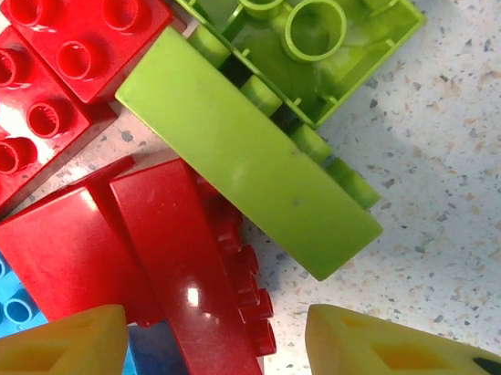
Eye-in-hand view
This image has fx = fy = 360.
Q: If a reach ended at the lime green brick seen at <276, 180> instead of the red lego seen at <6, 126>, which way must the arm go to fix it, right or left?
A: left
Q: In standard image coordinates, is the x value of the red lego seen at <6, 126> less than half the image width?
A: yes
